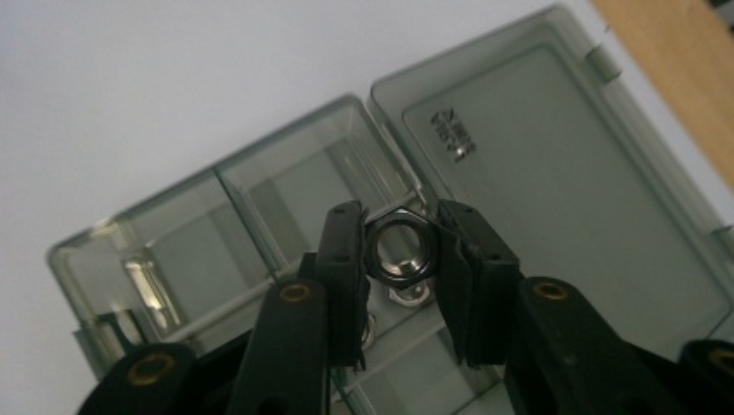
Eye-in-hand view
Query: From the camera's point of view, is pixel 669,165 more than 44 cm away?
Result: no
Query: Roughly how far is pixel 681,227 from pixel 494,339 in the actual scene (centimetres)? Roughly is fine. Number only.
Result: 19
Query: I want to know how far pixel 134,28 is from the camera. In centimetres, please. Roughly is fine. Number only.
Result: 19
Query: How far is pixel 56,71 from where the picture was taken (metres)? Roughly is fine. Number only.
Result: 0.18
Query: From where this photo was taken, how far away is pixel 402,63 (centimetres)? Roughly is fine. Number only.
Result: 20
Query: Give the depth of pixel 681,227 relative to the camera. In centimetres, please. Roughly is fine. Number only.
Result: 20
